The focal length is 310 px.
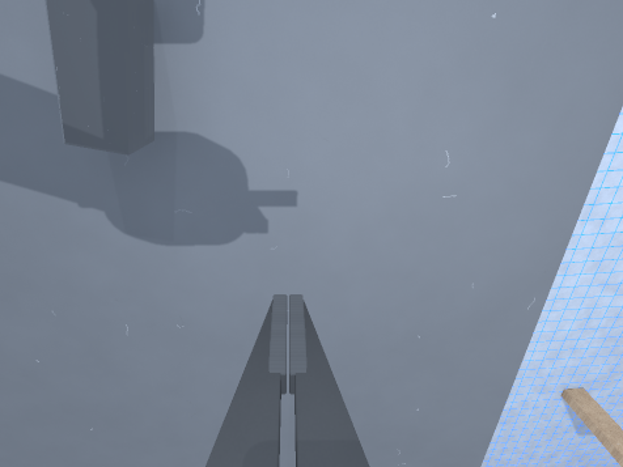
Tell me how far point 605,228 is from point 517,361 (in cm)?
101.3

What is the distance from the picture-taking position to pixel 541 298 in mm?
241

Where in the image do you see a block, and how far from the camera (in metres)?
(101, 56), 0.113 metres

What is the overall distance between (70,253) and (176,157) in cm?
9.9

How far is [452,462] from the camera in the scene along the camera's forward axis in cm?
34.2

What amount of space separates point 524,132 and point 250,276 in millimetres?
182

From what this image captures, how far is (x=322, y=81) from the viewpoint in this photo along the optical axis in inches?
6.17

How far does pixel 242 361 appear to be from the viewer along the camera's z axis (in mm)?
248

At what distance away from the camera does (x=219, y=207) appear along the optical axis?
0.18 metres

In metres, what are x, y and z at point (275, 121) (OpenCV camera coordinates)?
(-0.021, -0.060, 0.163)

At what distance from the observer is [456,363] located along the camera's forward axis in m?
0.27

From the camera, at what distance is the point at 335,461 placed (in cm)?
7.7

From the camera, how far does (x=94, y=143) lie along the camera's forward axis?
0.13 m

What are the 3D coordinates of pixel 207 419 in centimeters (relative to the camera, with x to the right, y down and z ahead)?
(-9.7, 16.7, 27.9)

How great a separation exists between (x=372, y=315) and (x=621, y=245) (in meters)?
1.20
